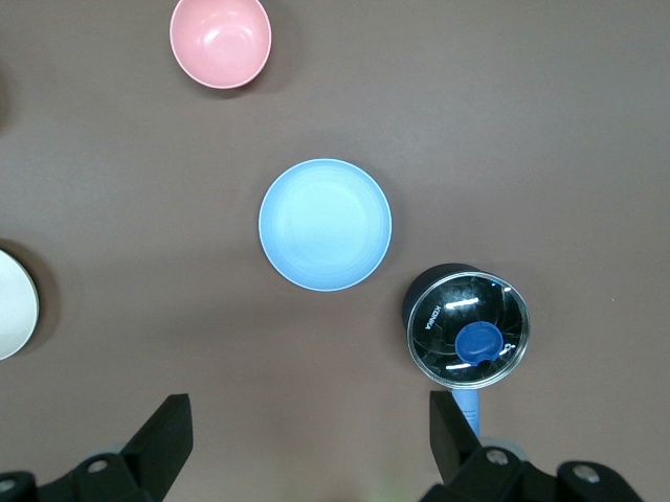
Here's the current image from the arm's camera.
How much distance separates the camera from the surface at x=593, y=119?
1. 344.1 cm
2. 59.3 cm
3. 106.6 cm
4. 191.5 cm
2

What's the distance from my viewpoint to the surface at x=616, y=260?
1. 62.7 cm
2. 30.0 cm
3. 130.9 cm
1

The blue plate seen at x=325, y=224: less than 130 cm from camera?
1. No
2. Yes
2

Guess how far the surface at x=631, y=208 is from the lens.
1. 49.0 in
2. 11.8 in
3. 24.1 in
3

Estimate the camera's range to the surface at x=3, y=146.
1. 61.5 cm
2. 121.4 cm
1

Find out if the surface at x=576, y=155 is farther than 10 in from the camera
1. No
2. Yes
2

